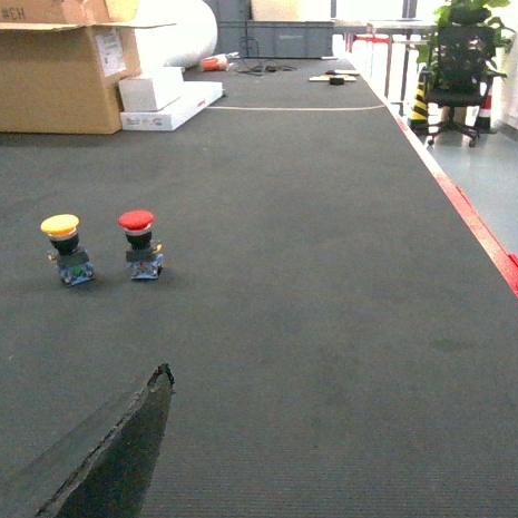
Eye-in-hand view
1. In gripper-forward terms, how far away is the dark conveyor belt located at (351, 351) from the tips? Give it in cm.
26.7 centimetres
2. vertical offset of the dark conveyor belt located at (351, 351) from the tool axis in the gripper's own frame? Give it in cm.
down 21.3 centimetres
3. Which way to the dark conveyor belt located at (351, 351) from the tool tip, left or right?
right
